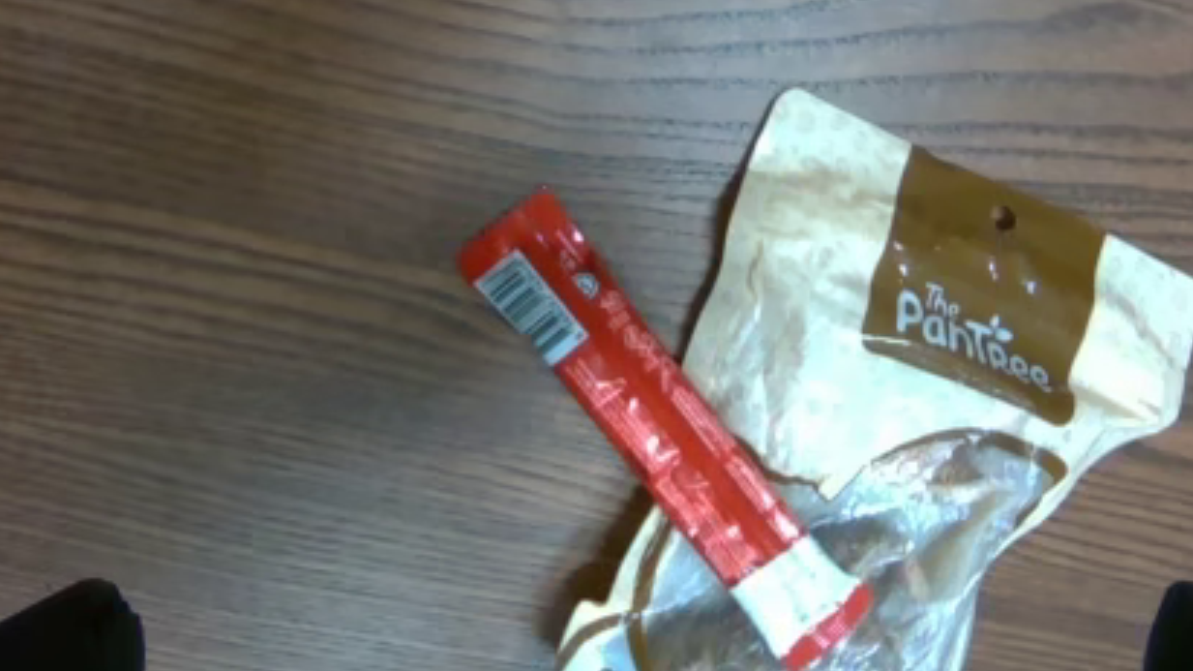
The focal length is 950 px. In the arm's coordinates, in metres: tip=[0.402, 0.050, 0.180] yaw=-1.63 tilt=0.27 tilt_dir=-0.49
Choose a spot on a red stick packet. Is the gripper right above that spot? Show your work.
Red stick packet: at (529, 265)
Spot straight below the gripper: (553, 288)
Offset right in the image ≈ -0.007 m
Offset up in the image ≈ 0.007 m
Image right, in the arm's axes = (cos(yaw), sin(yaw)) = (cos(-1.63), sin(-1.63)) = (-0.059, -0.998)
Image up, in the arm's axes = (-sin(yaw), cos(yaw)) = (0.998, -0.059)
Move = offset right * image right + offset up * image up = -0.007 * (-0.059, -0.998) + 0.007 * (0.998, -0.059) = (0.007, 0.007) m
Target = tip + move = (0.402, 0.050) + (0.007, 0.007) = (0.409, 0.057) m
Length of the move = sqrt(0.007^2 + 0.007^2) = 0.010 m
Lined up (within 0.02 m)? 0.010 < 0.02, so yes
